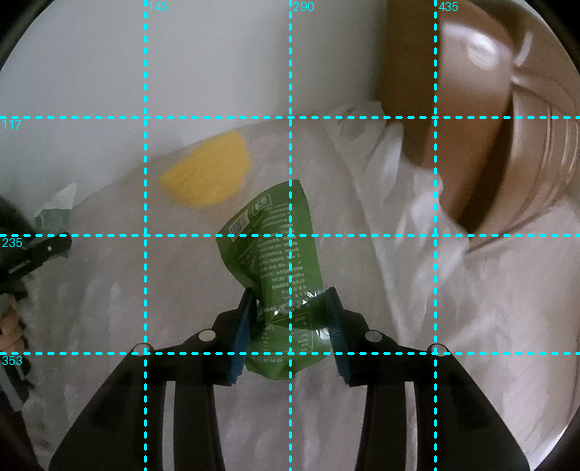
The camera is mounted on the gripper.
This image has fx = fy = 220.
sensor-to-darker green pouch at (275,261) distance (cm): 10
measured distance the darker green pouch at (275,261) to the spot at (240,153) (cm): 13
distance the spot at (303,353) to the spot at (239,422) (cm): 9
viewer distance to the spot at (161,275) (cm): 17
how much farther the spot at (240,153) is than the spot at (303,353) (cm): 10
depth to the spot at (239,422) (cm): 12
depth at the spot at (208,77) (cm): 20
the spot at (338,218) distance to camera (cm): 17
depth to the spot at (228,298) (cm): 16
